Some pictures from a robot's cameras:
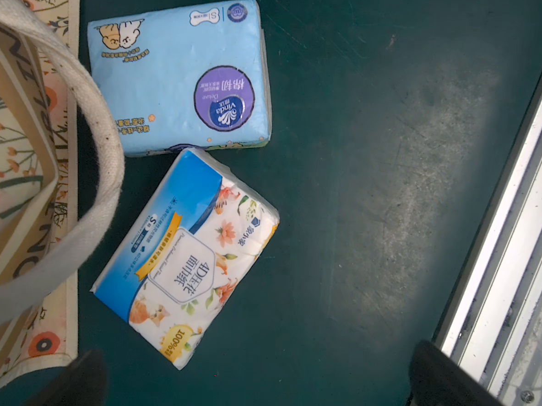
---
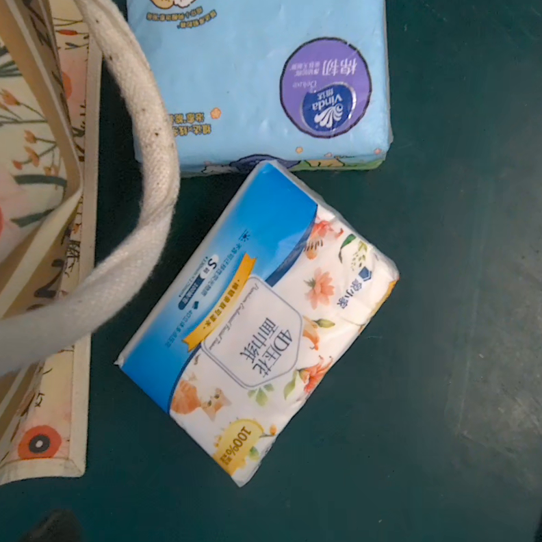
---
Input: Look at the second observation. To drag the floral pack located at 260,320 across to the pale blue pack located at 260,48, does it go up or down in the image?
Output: up
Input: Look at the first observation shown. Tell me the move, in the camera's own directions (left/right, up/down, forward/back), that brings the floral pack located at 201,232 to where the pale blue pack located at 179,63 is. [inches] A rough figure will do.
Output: left 1; up 5; forward 1
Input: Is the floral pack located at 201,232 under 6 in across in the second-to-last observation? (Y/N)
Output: Y
